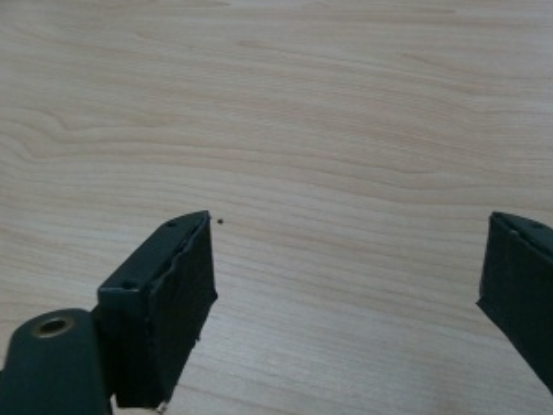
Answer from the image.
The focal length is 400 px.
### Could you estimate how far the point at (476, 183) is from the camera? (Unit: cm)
~17.7 cm

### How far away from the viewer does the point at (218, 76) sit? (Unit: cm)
~26.9 cm

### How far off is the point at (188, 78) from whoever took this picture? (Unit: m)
~0.273 m

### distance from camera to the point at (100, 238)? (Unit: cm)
~20.1 cm

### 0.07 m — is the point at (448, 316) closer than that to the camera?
no

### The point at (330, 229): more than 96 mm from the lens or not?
yes

